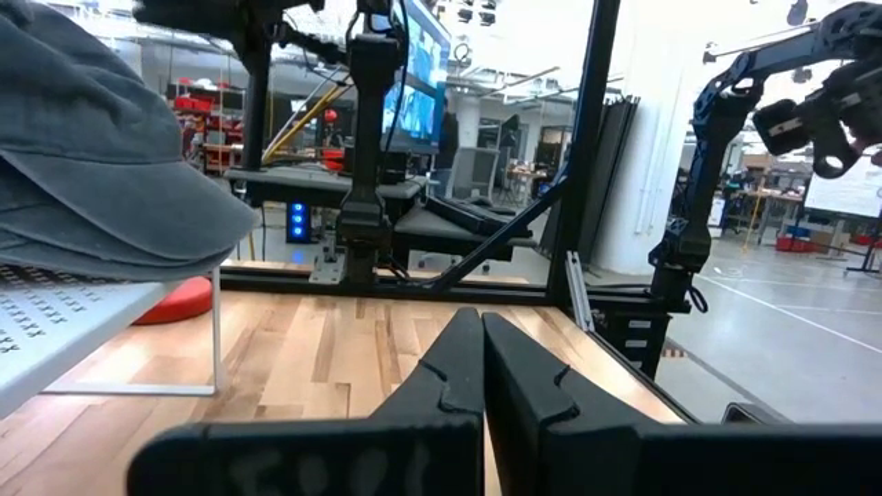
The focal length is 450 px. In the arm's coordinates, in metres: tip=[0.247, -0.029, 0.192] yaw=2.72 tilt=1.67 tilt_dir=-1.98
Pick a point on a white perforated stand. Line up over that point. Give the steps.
White perforated stand: pixel (65, 310)
Going straight down, the gripper lands: below the picture
Gap right in the picture ~ -0.213 m
Gap up in the picture ~ 0.124 m
Picture right, in the arm's axes = (cos(yaw), sin(yaw)) = (cos(2.72), sin(2.72)) = (-0.912, 0.409)
Picture up, in the arm's axes = (-sin(yaw), cos(yaw)) = (-0.409, -0.912)
Move = gap right * picture right + gap up * picture up = -0.213 * (-0.912, 0.409) + 0.124 * (-0.409, -0.912) = (0.144, -0.200) m
Goal = tip + move = (0.247, -0.029) + (0.144, -0.200) = (0.391, -0.229) m
Distance to move = sqrt(0.144**2 + (-0.200)**2) = 0.246 m
Already lined up (within 0.02 m)? 0.246 >= 0.02, so no
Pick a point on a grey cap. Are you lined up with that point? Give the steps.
Grey cap: pixel (90, 132)
Going straight down, the gripper lands: below the picture
Gap right in the picture ~ -0.247 m
Gap up in the picture ~ 0.193 m
Picture right, in the arm's axes = (cos(yaw), sin(yaw)) = (cos(2.72), sin(2.72)) = (-0.912, 0.409)
Picture up, in the arm's axes = (-sin(yaw), cos(yaw)) = (-0.409, -0.912)
Move = gap right * picture right + gap up * picture up = -0.247 * (-0.912, 0.409) + 0.193 * (-0.409, -0.912) = (0.146, -0.277) m
Goal = tip + move = (0.247, -0.029) + (0.146, -0.277) = (0.393, -0.306) m
Distance to move = sqrt(0.146**2 + (-0.277)**2) = 0.313 m
Lined up (within 0.02 m)? 0.313 >= 0.02, so no
